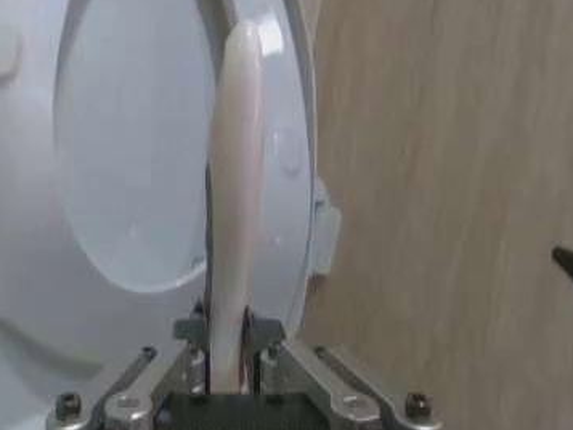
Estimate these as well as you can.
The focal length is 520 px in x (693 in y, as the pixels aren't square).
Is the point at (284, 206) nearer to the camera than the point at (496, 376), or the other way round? The point at (284, 206).
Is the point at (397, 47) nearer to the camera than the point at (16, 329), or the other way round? The point at (16, 329).
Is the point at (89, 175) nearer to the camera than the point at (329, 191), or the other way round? The point at (89, 175).
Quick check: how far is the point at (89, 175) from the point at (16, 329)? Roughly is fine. Approximately 0.15 m.
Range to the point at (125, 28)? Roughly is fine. Approximately 0.51 m.
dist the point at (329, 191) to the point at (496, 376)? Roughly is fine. Approximately 0.38 m.
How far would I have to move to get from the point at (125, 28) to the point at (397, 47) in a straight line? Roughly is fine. Approximately 0.55 m.
